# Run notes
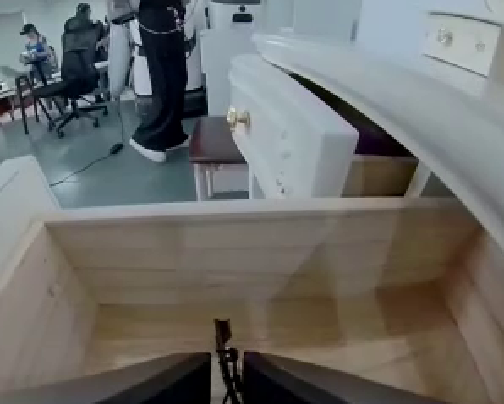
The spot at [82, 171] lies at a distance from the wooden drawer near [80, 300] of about 72 inches.
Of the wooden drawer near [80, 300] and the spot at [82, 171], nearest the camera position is the wooden drawer near [80, 300].
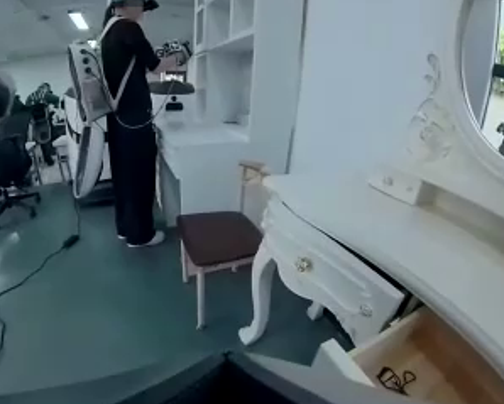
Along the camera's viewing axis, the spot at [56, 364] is 32 inches out.
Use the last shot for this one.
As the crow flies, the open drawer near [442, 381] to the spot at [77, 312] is 59 inches.
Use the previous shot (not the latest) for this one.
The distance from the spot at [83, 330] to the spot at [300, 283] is 5 inches.
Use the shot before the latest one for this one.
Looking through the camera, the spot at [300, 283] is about 6 inches away.
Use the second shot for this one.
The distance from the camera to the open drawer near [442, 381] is 13 inches.
